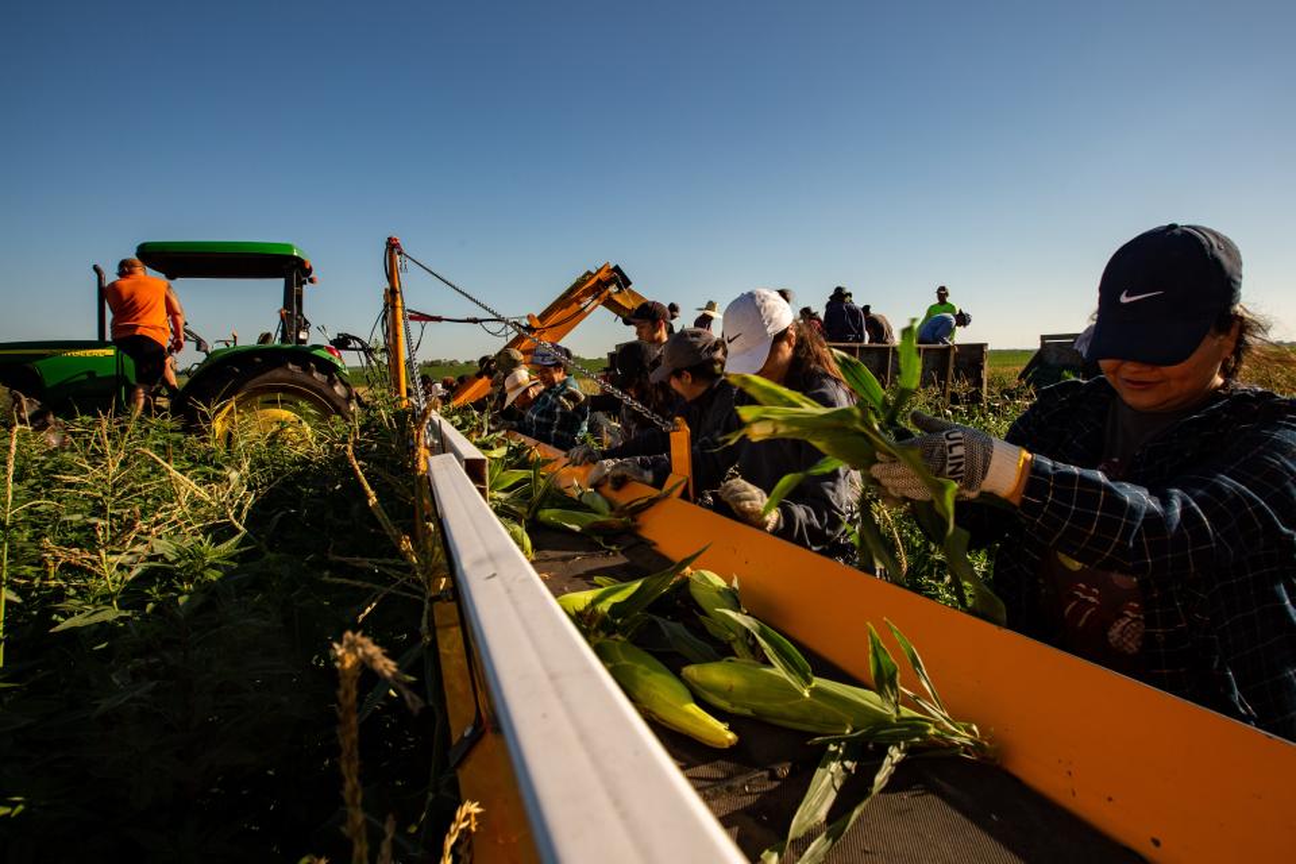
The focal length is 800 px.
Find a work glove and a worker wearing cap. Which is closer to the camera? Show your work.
Work glove: at (953, 462), depth ~ 91.2 cm
Worker wearing cap: at (774, 459), depth ~ 188.2 cm
Compare the depths: 91.2 < 188.2
Closer to the camera: work glove
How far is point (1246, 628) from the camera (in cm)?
97.2
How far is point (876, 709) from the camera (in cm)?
89.1
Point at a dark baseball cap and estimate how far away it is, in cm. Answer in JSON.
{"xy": [1165, 294], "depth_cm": 98.4}
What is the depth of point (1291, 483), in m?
0.938
